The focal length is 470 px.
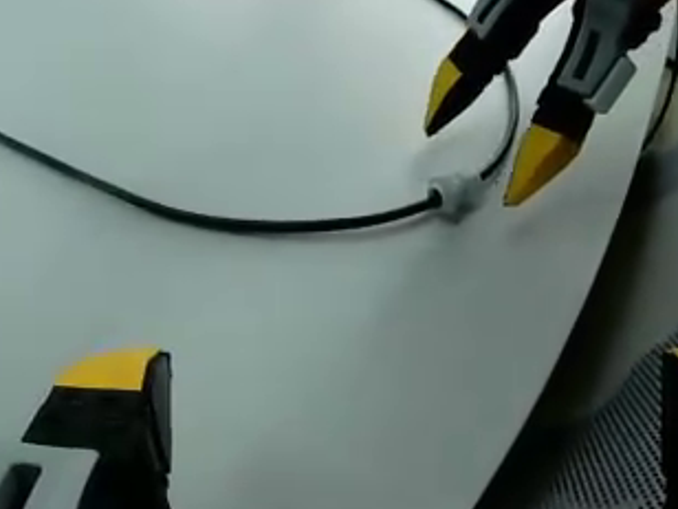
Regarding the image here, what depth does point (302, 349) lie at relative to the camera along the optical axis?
21.5 centimetres

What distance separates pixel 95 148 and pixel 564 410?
1.014 feet

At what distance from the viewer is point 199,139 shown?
277 millimetres

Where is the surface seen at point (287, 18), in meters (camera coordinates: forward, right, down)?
(0.364, -0.050, -0.199)

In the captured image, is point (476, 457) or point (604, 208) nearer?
point (476, 457)

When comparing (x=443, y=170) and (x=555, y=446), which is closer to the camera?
(x=555, y=446)

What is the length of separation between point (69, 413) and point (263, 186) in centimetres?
19.8

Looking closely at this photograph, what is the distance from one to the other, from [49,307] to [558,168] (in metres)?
0.276

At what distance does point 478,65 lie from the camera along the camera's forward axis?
24.5 centimetres

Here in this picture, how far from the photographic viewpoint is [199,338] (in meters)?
0.212

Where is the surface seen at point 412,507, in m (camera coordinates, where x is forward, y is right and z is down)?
(0.179, 0.026, 0.111)

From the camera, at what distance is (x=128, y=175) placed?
0.256 m

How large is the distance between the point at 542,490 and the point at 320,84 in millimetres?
290

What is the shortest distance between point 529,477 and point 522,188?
0.492 feet

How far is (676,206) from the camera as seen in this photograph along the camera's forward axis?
0.891ft

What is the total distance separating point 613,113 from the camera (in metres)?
0.342

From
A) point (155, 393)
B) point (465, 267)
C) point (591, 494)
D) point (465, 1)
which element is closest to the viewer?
point (155, 393)

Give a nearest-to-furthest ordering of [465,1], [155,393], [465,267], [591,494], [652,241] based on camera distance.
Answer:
[155,393]
[591,494]
[465,267]
[652,241]
[465,1]

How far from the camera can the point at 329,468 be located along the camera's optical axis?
18.6cm

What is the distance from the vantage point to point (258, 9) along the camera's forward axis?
1.210ft

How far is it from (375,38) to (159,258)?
0.838 feet

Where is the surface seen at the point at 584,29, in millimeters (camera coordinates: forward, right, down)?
(188, 121, -108)

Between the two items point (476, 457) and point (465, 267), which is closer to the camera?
point (476, 457)
